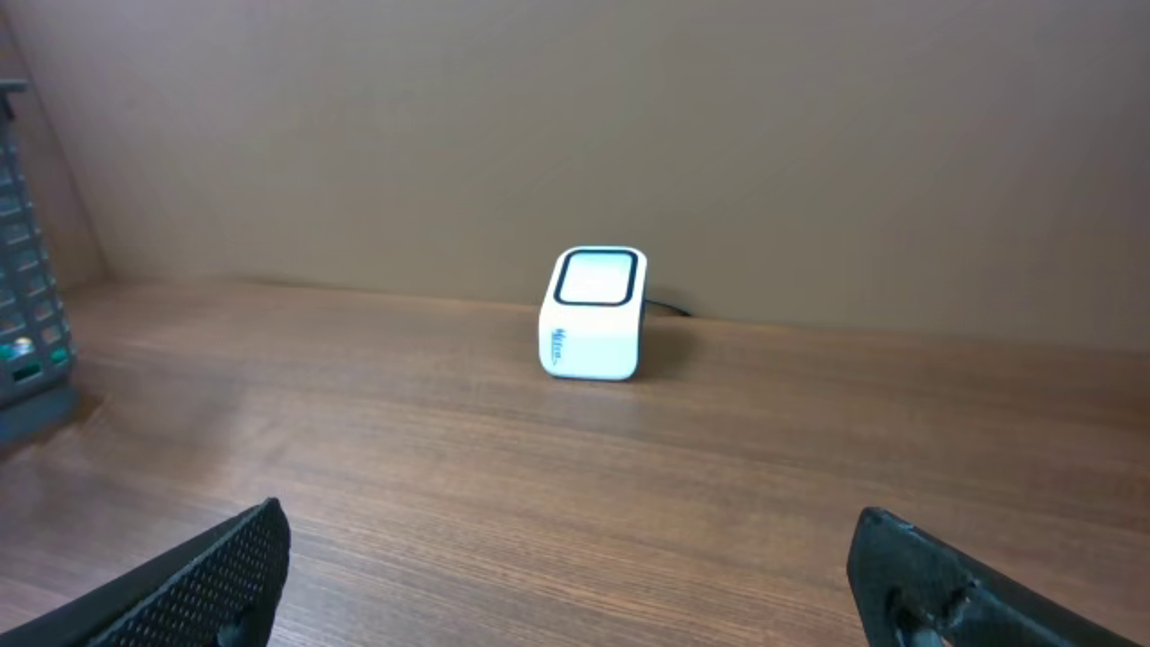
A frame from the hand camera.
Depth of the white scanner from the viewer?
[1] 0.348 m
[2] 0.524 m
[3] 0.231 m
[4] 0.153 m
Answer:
[2]
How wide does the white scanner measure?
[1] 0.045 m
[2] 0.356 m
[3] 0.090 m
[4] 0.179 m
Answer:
[3]
